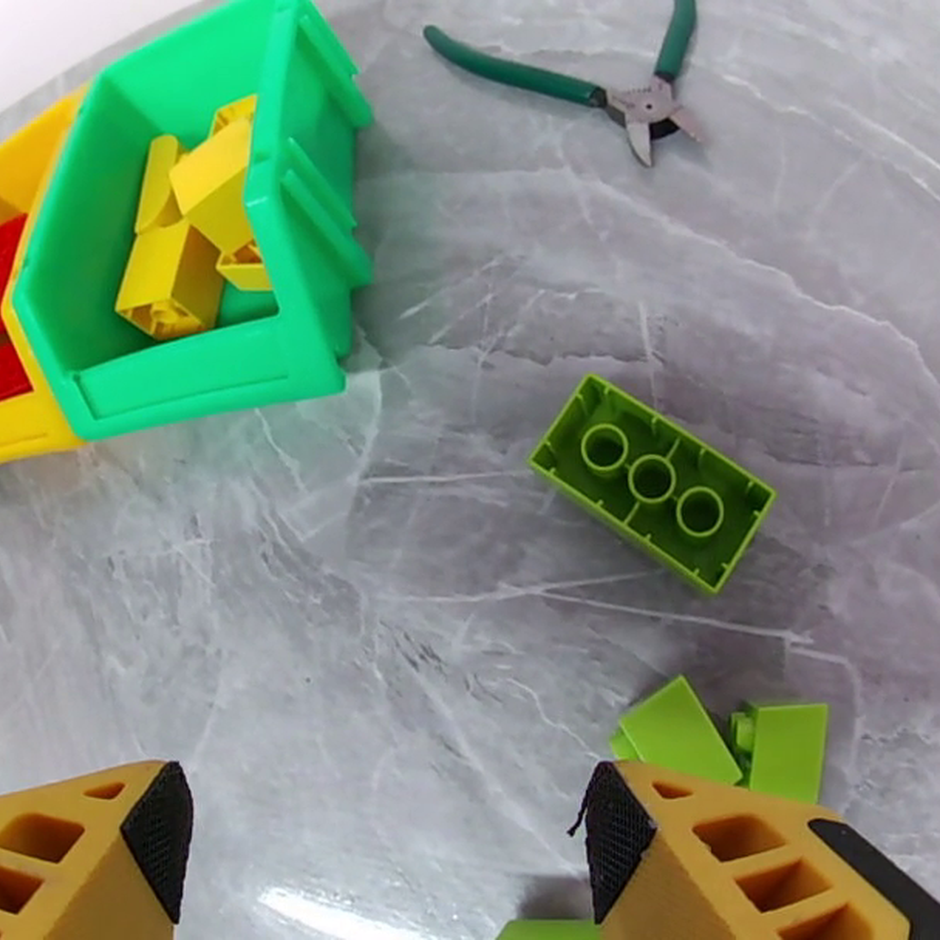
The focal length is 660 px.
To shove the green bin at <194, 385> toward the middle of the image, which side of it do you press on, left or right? left
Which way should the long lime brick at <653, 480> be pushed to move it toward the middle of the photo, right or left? left
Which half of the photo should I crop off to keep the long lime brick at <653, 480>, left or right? left
